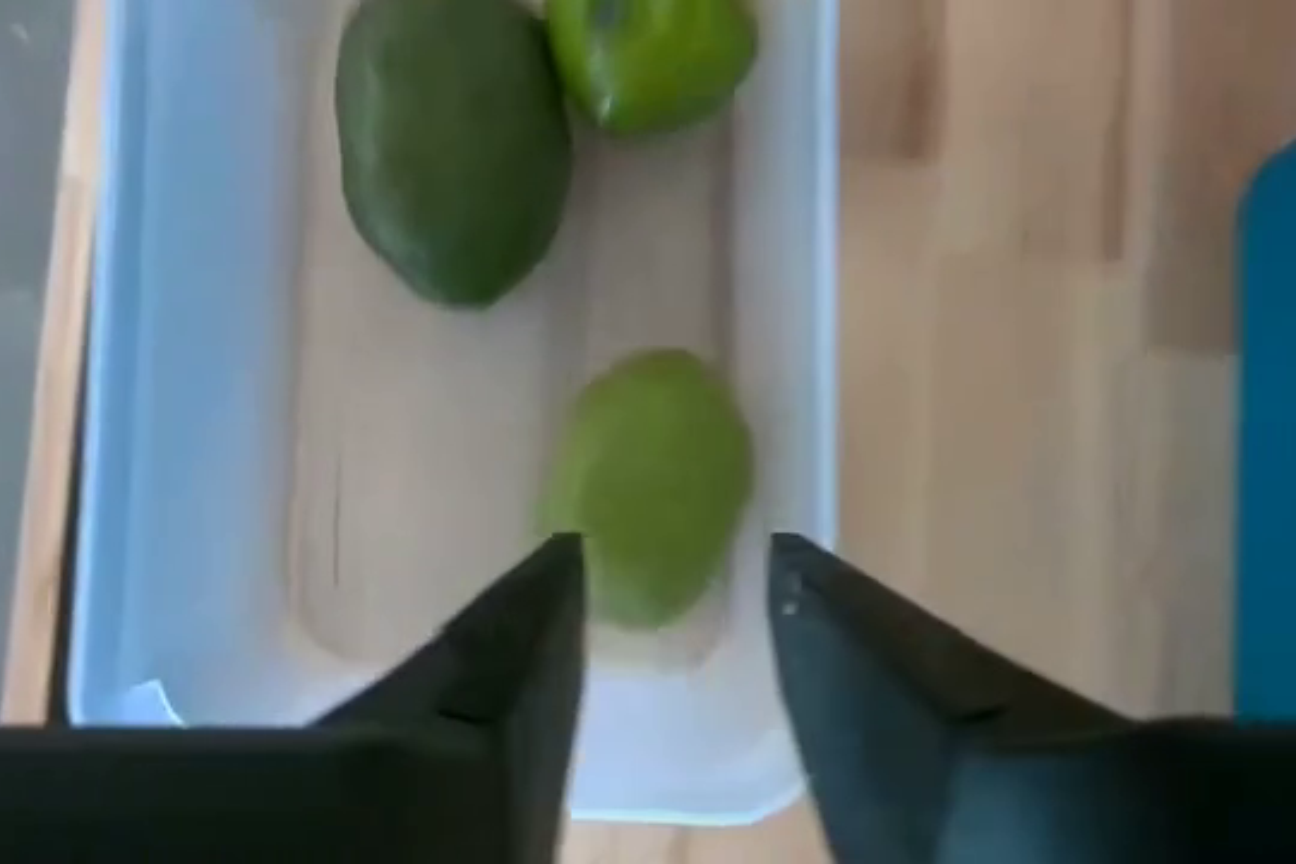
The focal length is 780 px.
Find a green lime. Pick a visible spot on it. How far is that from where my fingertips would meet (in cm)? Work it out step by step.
Where the fingertips would meet: pixel (686, 574), depth ≈ 11.0 cm
Green lime: pixel (654, 56), depth ≈ 14.9 cm
Ahead = object depth − fingertip depth = 14.9 − 11.0 = 3.9 cm
Right of the fingertips ≈ -0.3 cm
Down from the fingertips ≈ -9.3 cm
Total distance = √(ahead² + right² + down²) = √(3.9² + (-0.3)² + (-9.3)²) = 10.1 cm
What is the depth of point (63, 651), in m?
0.181
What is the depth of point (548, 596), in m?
0.082
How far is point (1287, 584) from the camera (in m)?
0.168
